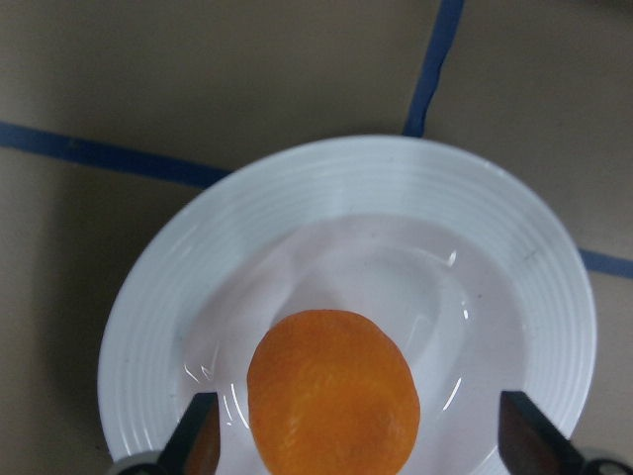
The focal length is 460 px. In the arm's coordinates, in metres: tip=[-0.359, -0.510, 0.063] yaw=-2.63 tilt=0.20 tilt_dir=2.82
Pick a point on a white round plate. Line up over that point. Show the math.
White round plate: at (409, 233)
Going straight down, the gripper lands at: (353, 399)
Gap right in the image ≈ 0.034 m
Gap up in the image ≈ 0.049 m
Image right, in the arm's axes = (cos(yaw), sin(yaw)) = (cos(-2.63), sin(-2.63)) = (-0.872, -0.490)
Image up, in the arm's axes = (-sin(yaw), cos(yaw)) = (0.490, -0.872)
Move = gap right · image right + gap up · image up = 0.034 · (-0.872, -0.490) + 0.049 · (0.490, -0.872) = (-0.006, -0.059) m
Target = tip + move = (-0.359, -0.510) + (-0.006, -0.059) = (-0.365, -0.569) m
Distance to move = √((-0.006)² + (-0.059)²) = 0.059 m
Lined up already (within 0.02 m)? 0.059 ≥ 0.02, so no
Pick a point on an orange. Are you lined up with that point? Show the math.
Orange: at (334, 403)
Going straight down, the gripper lands at: (353, 399)
Gap right in the image ≈ -0.006 m
Gap up in the image ≈ -0.001 m
Image right, in the arm's axes = (cos(yaw), sin(yaw)) = (cos(-2.63), sin(-2.63)) = (-0.872, -0.490)
Image up, in the arm's axes = (-sin(yaw), cos(yaw)) = (0.490, -0.872)
Move = gap right · image right + gap up · image up = -0.006 · (-0.872, -0.490) + (-0.001) · (0.490, -0.872) = (0.005, 0.004) m
Target = tip + move = (-0.359, -0.510) + (0.005, 0.004) = (-0.354, -0.506) m
Distance to move = √(0.005² + 0.004²) = 0.006 m
Lined up (within 0.02 m)? 0.006 < 0.02, so yes
